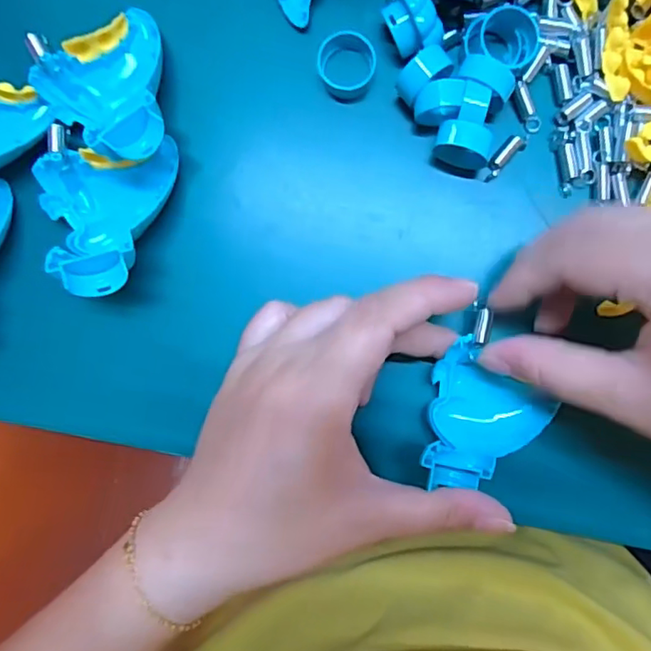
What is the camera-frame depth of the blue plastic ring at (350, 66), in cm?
25.7
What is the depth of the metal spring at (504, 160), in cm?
25.9
